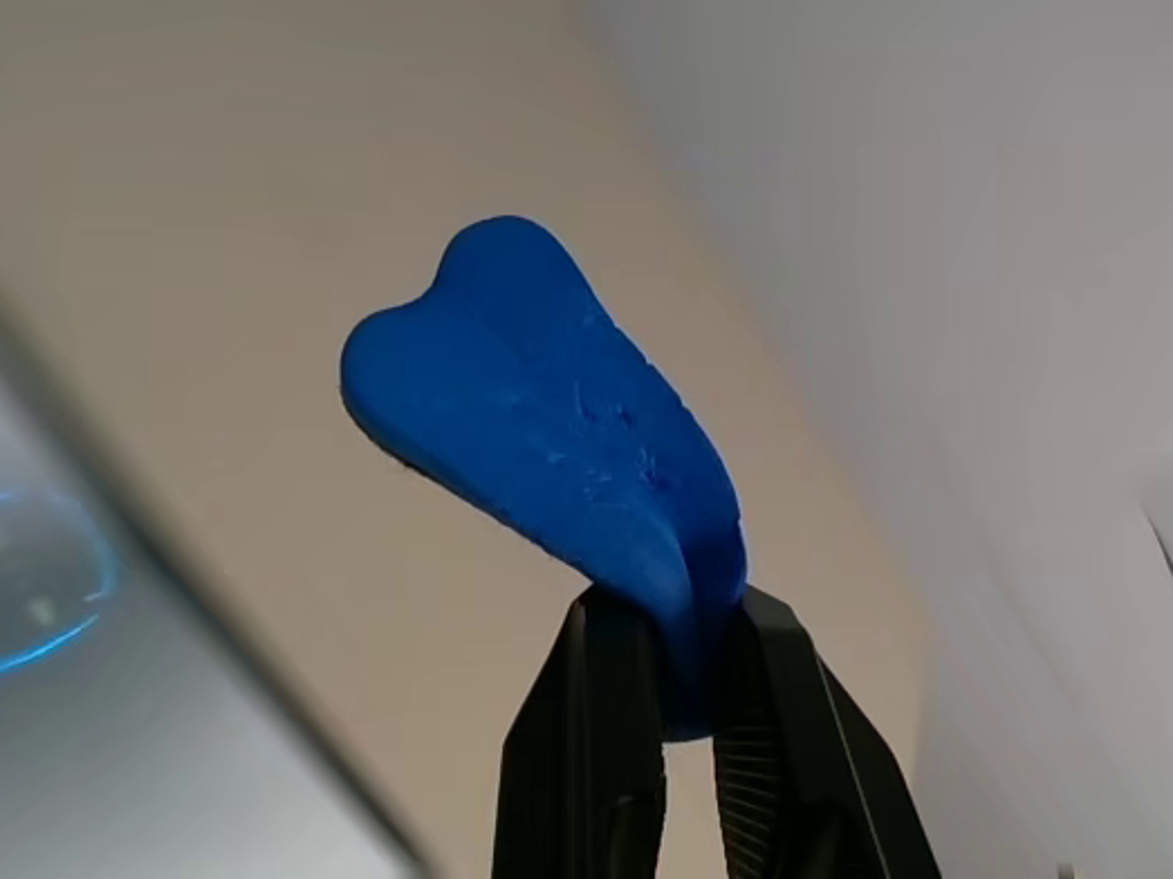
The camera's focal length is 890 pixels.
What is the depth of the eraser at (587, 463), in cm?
11.9
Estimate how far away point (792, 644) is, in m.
0.111
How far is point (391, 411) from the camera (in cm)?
11.1
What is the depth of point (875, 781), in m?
0.091
